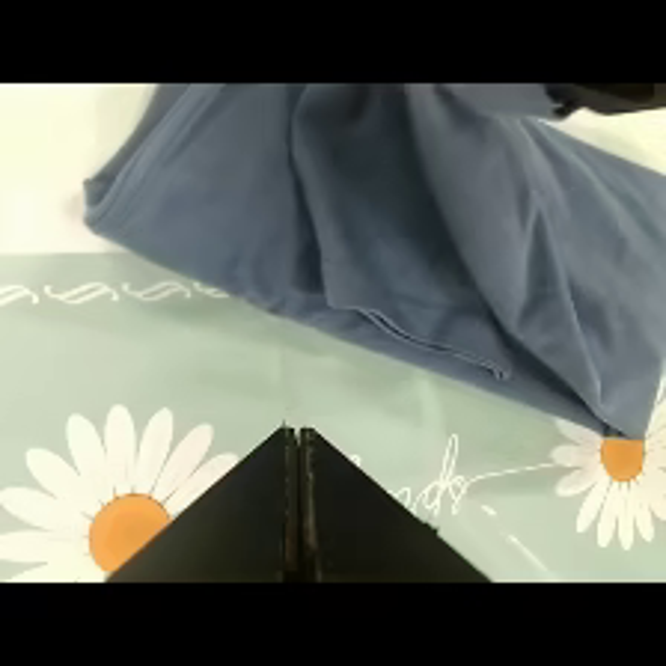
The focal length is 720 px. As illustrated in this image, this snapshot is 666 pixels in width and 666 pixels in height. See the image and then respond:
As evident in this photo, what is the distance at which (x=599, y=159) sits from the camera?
45.7 cm

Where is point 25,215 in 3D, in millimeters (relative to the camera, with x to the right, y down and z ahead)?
(-125, -57, 313)

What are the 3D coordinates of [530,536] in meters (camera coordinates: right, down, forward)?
(0.129, 0.113, 0.420)

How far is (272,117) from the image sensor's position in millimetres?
364

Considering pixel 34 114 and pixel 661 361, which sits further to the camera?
pixel 661 361

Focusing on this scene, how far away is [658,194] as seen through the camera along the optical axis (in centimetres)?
47.8

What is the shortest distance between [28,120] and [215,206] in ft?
0.299

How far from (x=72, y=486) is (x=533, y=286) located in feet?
0.927

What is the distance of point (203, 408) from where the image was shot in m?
0.342

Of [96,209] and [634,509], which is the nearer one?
[96,209]

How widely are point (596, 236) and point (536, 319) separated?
7.4cm

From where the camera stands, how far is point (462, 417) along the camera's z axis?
40.4cm

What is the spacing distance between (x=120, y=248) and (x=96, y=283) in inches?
0.79

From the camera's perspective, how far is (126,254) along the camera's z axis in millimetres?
331

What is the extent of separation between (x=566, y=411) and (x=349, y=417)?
0.149m

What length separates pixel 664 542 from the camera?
46.4 cm

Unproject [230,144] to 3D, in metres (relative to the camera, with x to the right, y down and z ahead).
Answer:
(-0.040, -0.100, 0.354)

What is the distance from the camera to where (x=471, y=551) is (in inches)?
15.84

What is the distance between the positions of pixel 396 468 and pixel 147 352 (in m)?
0.147

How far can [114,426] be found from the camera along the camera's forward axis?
1.064 ft
